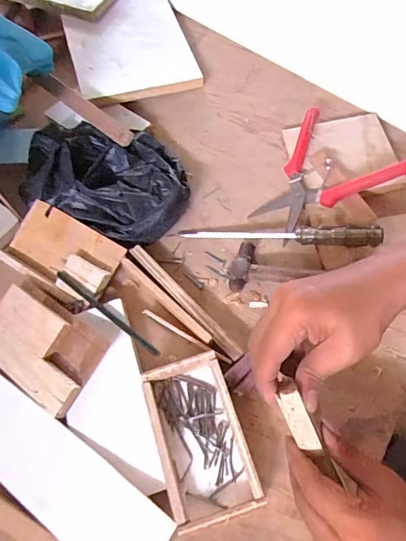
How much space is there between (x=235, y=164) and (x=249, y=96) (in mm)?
129

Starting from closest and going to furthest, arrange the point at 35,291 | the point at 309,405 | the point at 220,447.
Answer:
the point at 309,405, the point at 220,447, the point at 35,291

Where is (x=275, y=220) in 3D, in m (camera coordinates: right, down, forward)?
(0.089, -0.061, 0.516)

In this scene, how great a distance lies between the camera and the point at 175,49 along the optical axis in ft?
2.108

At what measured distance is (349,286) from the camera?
326 millimetres

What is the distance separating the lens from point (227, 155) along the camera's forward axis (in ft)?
1.871

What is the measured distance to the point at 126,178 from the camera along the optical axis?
0.530 m

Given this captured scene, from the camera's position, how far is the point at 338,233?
0.463 m

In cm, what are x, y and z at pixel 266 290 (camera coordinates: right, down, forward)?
(7.2, 2.3, 47.6)

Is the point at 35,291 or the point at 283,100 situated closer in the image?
the point at 35,291

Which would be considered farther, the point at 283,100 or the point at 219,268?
the point at 283,100

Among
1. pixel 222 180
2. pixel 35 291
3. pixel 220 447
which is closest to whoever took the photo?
pixel 220 447

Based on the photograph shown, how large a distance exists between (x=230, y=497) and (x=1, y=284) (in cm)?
36.3

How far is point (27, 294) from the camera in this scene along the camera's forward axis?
0.472m

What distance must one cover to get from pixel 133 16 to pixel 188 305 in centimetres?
49.3

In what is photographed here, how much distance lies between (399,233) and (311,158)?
139 millimetres

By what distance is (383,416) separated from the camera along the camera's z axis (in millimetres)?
416

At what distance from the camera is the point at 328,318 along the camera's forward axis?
31.8 cm

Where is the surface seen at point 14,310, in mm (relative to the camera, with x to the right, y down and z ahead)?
(-210, 45, 465)

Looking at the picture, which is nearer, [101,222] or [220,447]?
[220,447]

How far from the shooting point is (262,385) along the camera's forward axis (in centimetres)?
33.3

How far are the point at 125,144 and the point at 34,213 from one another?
0.146 meters

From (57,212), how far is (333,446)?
1.315ft
